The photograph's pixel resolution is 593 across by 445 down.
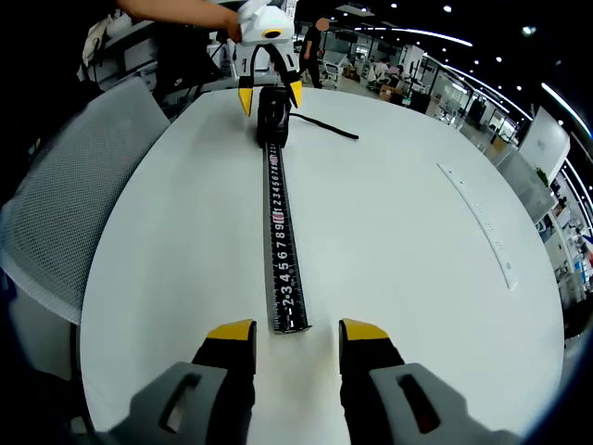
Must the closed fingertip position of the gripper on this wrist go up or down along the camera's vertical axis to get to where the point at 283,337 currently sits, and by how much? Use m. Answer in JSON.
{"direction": "down", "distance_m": 0.021}

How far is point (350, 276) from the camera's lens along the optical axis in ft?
0.556

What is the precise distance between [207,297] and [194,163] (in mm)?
196

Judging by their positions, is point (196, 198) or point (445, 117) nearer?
point (196, 198)

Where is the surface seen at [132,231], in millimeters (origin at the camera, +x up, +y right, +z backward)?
(-2, -194, -168)

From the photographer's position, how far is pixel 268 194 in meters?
0.204

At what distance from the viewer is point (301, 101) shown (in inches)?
17.12

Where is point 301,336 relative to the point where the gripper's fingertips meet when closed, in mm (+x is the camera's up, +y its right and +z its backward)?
(-21, -2, -10)

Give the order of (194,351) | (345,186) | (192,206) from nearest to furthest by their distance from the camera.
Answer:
(194,351)
(192,206)
(345,186)

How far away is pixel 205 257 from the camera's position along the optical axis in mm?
165

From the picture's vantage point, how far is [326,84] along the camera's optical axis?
3484 mm

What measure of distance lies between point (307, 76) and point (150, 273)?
4765 mm

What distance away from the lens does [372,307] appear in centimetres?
15.4

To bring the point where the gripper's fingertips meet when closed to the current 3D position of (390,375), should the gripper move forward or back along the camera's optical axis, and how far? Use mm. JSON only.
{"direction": "back", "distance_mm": 72}

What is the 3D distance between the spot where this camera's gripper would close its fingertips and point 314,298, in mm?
31

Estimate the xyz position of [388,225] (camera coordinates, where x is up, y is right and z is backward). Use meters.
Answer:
(0.004, 0.103, -0.210)

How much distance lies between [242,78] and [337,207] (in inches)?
9.79

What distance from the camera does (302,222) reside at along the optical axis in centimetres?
20.0

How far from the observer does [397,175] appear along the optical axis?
0.902ft

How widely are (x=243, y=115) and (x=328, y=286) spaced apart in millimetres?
375

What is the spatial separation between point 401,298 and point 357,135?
28.3 centimetres

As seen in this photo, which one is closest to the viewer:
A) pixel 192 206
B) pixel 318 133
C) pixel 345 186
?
pixel 192 206

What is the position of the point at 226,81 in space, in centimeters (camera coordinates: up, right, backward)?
(80.6, -39.6, -79.0)

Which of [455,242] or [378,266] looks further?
[455,242]

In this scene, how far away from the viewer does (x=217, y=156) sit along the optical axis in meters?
0.257

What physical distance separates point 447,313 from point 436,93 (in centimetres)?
590.5

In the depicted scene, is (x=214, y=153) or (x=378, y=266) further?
(x=214, y=153)
